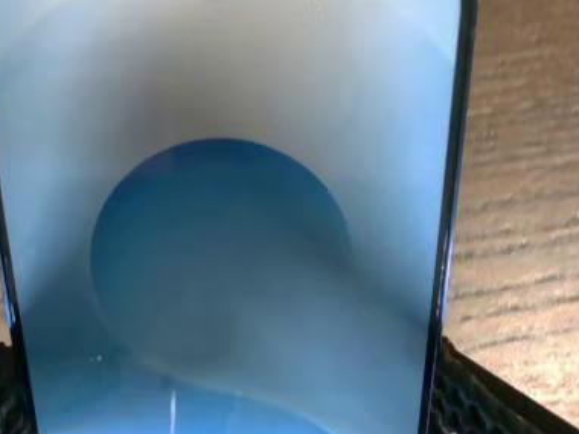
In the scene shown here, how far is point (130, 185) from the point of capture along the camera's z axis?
78 millimetres

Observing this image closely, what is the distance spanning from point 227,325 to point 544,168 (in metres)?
0.064

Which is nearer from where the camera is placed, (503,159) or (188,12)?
(188,12)

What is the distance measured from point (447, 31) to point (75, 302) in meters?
0.074

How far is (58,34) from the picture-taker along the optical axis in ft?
0.224

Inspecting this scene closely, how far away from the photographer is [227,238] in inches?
3.24

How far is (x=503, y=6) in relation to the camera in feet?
0.282

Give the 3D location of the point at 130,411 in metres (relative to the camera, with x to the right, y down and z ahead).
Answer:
(-0.030, 0.036, 0.090)

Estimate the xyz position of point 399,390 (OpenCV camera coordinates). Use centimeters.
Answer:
(2.0, 3.2, 9.4)

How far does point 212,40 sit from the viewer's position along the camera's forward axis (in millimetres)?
71

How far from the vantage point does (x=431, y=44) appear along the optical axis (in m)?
0.075

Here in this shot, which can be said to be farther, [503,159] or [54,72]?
[503,159]

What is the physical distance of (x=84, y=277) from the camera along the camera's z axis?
0.081 m

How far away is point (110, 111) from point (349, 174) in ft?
0.127

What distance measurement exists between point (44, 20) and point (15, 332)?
5.3 centimetres

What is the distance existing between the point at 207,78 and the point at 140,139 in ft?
0.047

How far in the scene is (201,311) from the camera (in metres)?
0.086

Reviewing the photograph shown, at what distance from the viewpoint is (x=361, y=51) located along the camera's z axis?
0.074 m

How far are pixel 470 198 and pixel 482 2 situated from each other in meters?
0.034

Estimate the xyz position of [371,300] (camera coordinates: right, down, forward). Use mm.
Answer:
(14, 14, 88)
